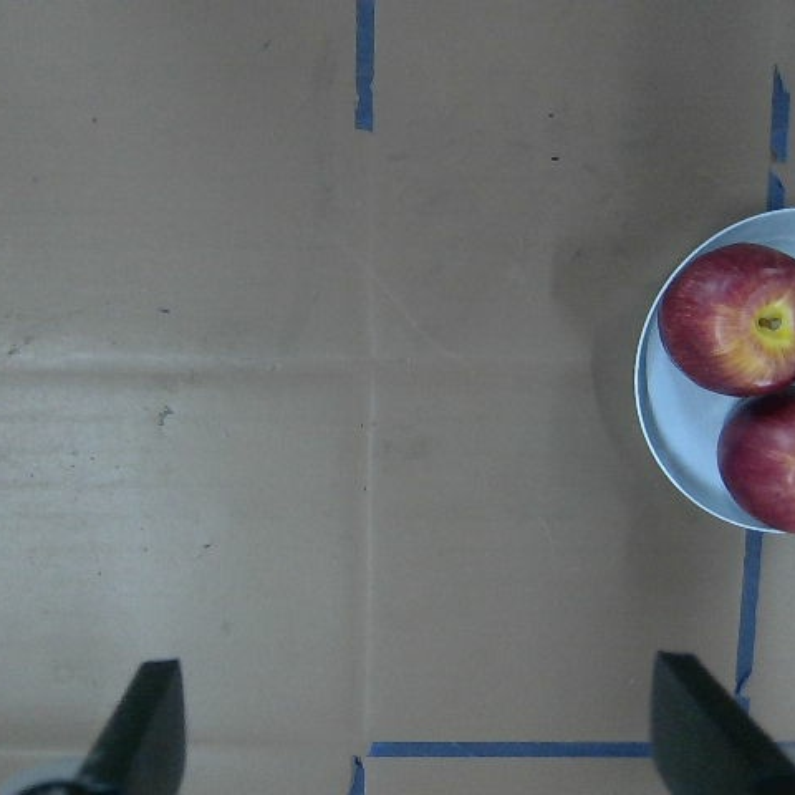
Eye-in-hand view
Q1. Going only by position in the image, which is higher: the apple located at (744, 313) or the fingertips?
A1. the apple located at (744, 313)

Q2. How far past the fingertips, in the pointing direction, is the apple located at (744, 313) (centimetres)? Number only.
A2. 22.6

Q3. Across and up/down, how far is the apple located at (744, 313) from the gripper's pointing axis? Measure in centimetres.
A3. 17.6 to the right, 7.7 up

